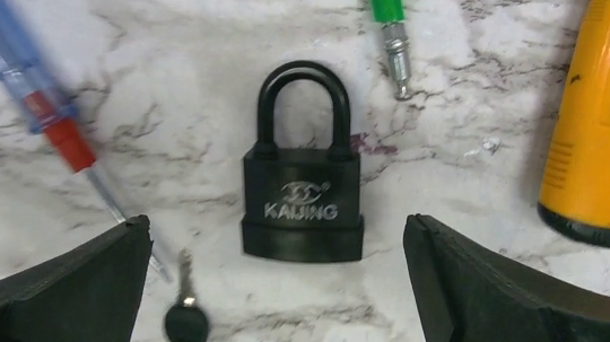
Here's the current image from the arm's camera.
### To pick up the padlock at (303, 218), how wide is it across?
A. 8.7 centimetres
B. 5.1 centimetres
B.

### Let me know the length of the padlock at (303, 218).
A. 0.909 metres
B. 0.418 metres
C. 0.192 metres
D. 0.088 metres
D.

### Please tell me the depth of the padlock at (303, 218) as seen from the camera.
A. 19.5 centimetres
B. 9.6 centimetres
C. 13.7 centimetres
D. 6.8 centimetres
A.

